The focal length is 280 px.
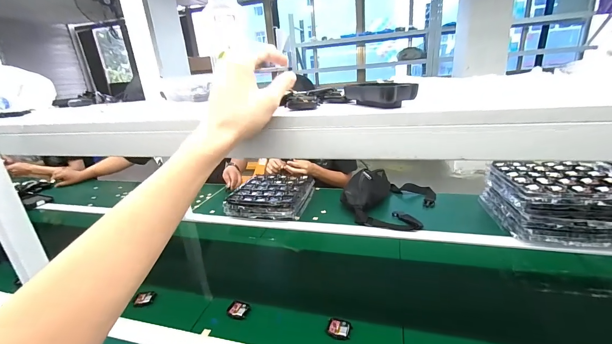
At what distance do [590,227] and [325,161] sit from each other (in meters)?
0.939

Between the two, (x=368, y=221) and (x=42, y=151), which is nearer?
(x=42, y=151)

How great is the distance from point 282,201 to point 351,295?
14.08 inches

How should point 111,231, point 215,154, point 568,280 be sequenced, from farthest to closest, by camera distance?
point 568,280, point 215,154, point 111,231

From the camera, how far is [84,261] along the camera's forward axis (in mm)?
220

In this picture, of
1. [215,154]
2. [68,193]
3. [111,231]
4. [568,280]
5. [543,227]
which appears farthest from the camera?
[68,193]

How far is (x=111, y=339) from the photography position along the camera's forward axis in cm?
47.7

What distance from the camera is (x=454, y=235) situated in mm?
806

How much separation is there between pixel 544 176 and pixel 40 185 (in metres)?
2.169

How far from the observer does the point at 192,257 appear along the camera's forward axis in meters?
1.063

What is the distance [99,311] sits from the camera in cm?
22.3

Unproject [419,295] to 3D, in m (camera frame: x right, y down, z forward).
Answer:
(0.315, 0.343, 0.778)

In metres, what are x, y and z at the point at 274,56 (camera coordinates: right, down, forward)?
(-0.041, -0.150, 0.366)

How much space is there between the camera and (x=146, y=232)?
24.7 centimetres

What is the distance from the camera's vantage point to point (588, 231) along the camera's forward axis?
2.265 feet

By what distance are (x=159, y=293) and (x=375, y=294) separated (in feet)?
1.905

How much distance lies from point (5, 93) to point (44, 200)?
576 millimetres

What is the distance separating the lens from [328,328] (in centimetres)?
53.8

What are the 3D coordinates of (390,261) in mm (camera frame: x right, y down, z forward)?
(252, 266, 834)

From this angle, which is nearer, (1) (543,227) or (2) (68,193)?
(1) (543,227)

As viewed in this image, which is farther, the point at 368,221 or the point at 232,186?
the point at 232,186

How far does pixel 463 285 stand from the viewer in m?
0.730

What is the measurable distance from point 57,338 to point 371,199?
0.871 meters
